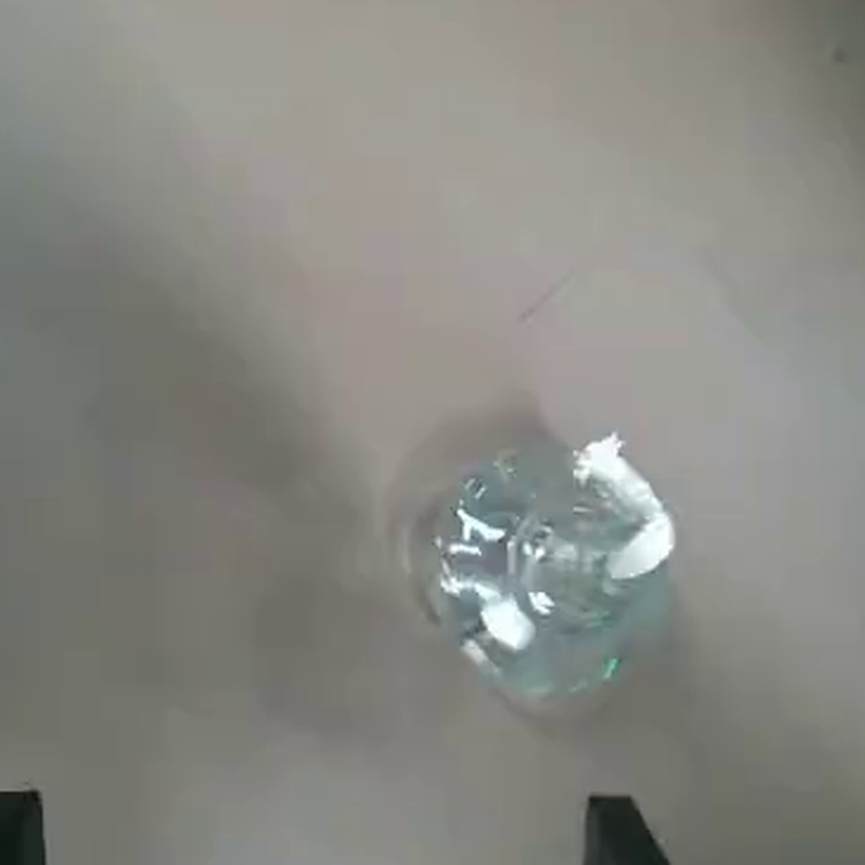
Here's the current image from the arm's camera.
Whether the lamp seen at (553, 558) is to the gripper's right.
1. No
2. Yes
2.
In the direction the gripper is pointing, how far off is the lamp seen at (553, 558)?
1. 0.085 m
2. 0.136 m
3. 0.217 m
2.
